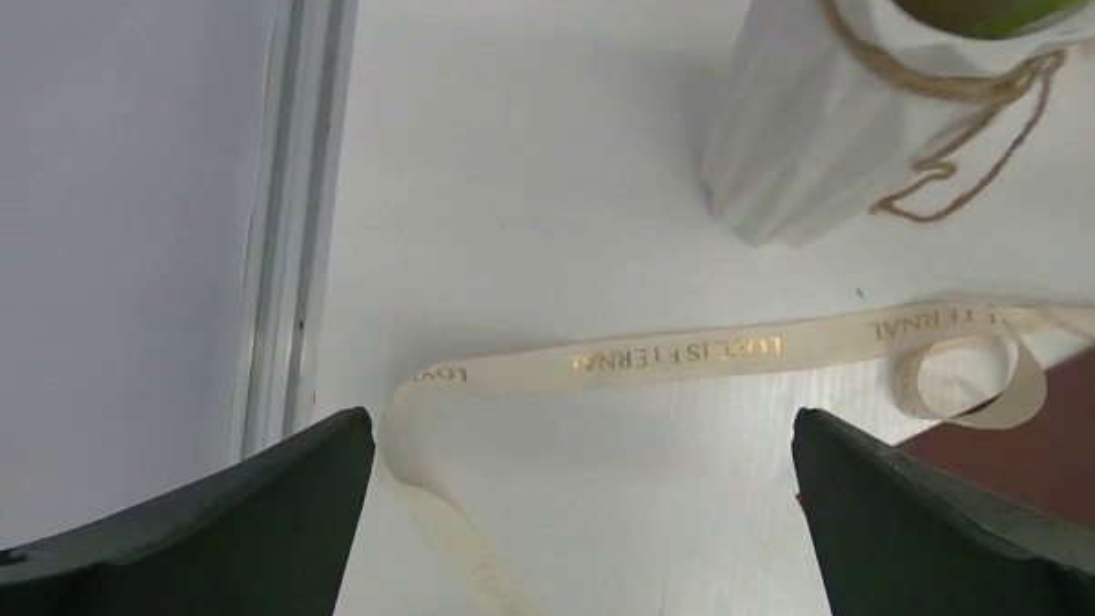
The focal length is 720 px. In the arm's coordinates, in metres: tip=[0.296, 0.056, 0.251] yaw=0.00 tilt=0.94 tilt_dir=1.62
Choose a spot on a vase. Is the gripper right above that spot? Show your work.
Vase: pixel (824, 126)
Spot straight below the gripper: (618, 398)
Gap right in the image ~ 0.063 m
Gap up in the image ~ 0.079 m
Image right, in the arm's axes = (cos(yaw), sin(yaw)) = (cos(0.00), sin(0.00)) = (1.000, 0.000)
Image up, in the arm's axes = (-sin(yaw), cos(yaw)) = (0.000, 1.000)
Move = gap right * image right + gap up * image up = 0.063 * (1.000, 0.000) + 0.079 * (0.000, 1.000) = (0.063, 0.079) m
Goal = tip + move = (0.296, 0.056) + (0.063, 0.079) = (0.359, 0.135) m
Distance to move = sqrt(0.063**2 + 0.079**2) = 0.101 m
Lined up (within 0.02 m)? 0.101 >= 0.02, so no
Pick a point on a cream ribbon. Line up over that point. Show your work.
Cream ribbon: pixel (908, 332)
Spot straight below the gripper: (618, 398)
Gap right in the image ~ 0.151 m
Gap up in the image ~ 0.034 m
Image right, in the arm's axes = (cos(yaw), sin(yaw)) = (cos(0.00), sin(0.00)) = (1.000, 0.000)
Image up, in the arm's axes = (-sin(yaw), cos(yaw)) = (0.000, 1.000)
Move = gap right * image right + gap up * image up = 0.151 * (1.000, 0.000) + 0.034 * (0.000, 1.000) = (0.151, 0.034) m
Goal = tip + move = (0.296, 0.056) + (0.151, 0.034) = (0.447, 0.090) m
Distance to move = sqrt(0.151**2 + 0.034**2) = 0.155 m
Lined up before moving (within 0.02 m)? 0.155 >= 0.02, so no
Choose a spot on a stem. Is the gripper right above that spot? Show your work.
Stem: pixel (1026, 17)
Spot straight below the gripper: (618, 398)
Gap right in the image ~ 0.095 m
Gap up in the image ~ 0.086 m
Image right, in the arm's axes = (cos(yaw), sin(yaw)) = (cos(0.00), sin(0.00)) = (1.000, 0.000)
Image up, in the arm's axes = (-sin(yaw), cos(yaw)) = (0.000, 1.000)
Move = gap right * image right + gap up * image up = 0.095 * (1.000, 0.000) + 0.086 * (0.000, 1.000) = (0.095, 0.086) m
Goal = tip + move = (0.296, 0.056) + (0.095, 0.086) = (0.391, 0.142) m
Distance to move = sqrt(0.095**2 + 0.086**2) = 0.128 m
Lined up (within 0.02 m)? 0.128 >= 0.02, so no
